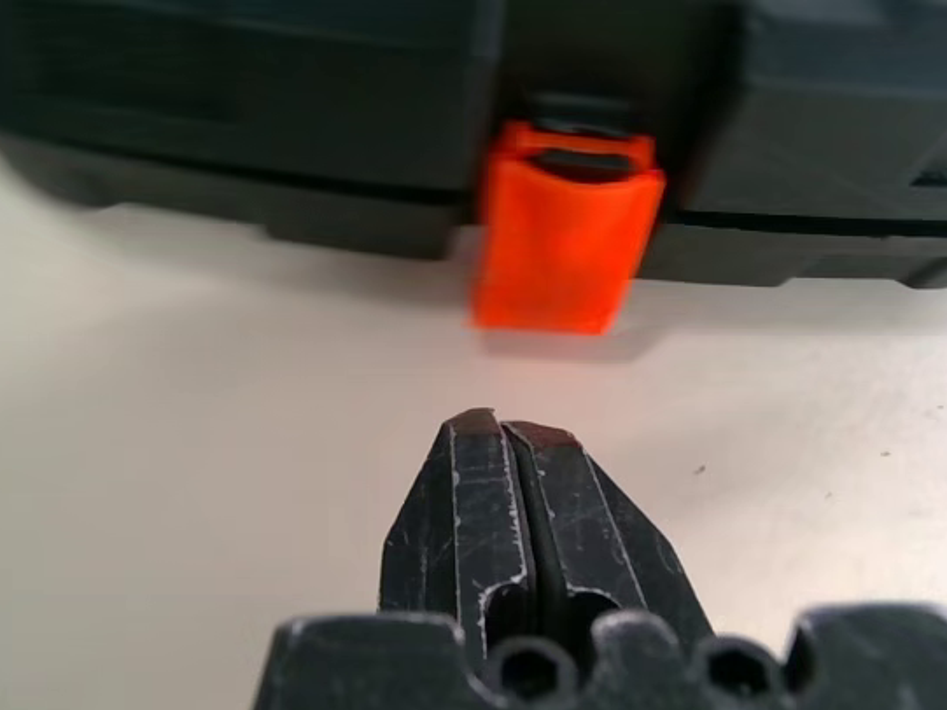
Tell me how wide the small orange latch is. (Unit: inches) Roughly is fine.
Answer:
About 1 inch.
